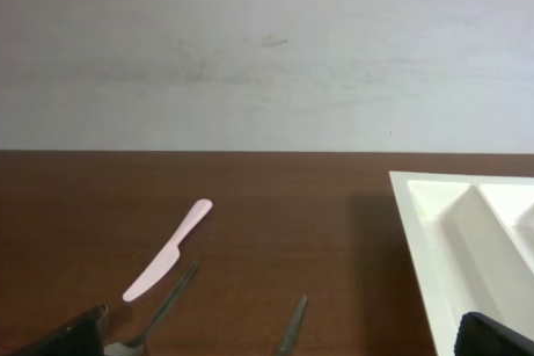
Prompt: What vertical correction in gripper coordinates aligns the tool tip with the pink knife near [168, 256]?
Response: 5.7 inches down

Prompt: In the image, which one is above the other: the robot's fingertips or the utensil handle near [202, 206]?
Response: the utensil handle near [202, 206]

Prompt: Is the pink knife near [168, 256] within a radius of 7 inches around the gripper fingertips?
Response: no

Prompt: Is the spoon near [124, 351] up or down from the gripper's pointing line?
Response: down

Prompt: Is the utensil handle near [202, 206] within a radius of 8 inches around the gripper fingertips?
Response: no

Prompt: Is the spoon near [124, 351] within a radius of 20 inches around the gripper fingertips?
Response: yes

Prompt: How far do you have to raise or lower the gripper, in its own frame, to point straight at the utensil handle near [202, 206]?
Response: 5.3 inches down

